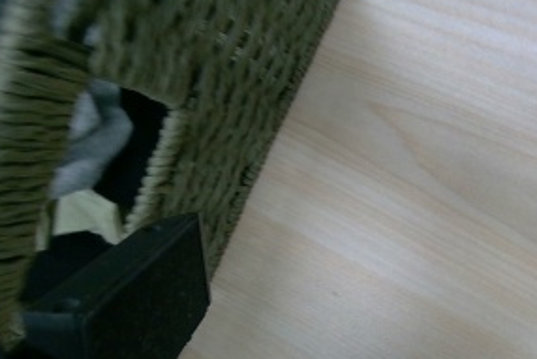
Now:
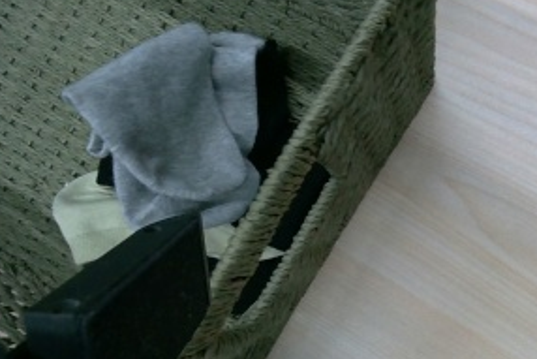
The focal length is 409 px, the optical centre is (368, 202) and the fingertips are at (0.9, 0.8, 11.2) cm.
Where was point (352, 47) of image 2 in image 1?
out of view
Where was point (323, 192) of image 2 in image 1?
[164, 132]
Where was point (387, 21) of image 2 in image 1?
out of view
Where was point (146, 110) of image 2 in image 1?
out of view
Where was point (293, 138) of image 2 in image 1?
[0, 34]
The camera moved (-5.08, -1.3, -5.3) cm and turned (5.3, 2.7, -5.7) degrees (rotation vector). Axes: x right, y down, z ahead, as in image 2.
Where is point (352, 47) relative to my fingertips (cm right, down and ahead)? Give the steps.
In image 1: out of view, so can't triangulate
Estimated depth ≈ 13.6 cm
Right of the camera = (x − centre x) × depth ÷ focal length = (352 − 368) × 13.6 ÷ 409 = -0.5 cm
Down from the camera = (y − centre y) × depth ÷ focal length = (47 − 202) × 13.6 ÷ 409 = -5.2 cm
Offset = (right, down, depth) − fingertips = (-0.5, -5.2, 13.6) − (0.9, 0.8, 11.2) = (-1.4, -6.0, 2.4) cm
Is that point where the fingertips would close? no
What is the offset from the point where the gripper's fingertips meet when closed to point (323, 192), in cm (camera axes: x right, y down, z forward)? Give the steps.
In image 1: (164, 132)
Lens distortion: small
With the camera's turn undone = (164, 132) rotated by (-5.3, -2.7, 5.7) degrees = (149, 148)
Parallax in x = 149 − 323 = -174 px
Pixels from centre = 149 − 368 = -219 px
Depth = (focal length × move right − pixels from centre × move ahead) ÷ parallax = (409 × (-5.08) − (-219) × (-5.3)) ÷ (-174) = (-2077.72 − 1160.7) ÷ (-174) = -3238.42 ÷ (-174) = 18.6 cm
Right of the camera = (x − centre x) × depth ÷ focal length = (323 − 368) × 18.6 ÷ 409 = -2.0 cm
Down from the camera = (y − centre y) × depth ÷ focal length = (192 − 202) × 18.6 ÷ 409 = -0.5 cm
Offset = (right, down, depth) − fingertips = (-2.0, -0.5, 18.6) − (0.9, 0.8, 11.2) = (-2.9, -1.3, 7.4) cm
Is that point where the fingertips would close? no
